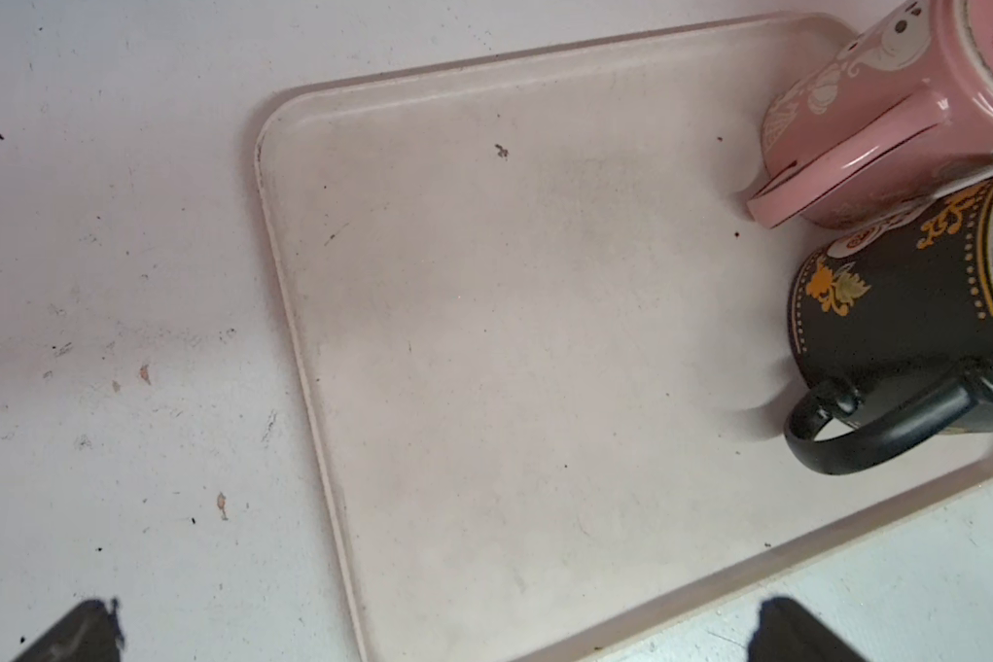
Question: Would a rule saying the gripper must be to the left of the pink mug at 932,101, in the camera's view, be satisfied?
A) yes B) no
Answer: A

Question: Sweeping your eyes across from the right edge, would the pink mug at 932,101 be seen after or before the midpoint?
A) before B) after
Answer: A

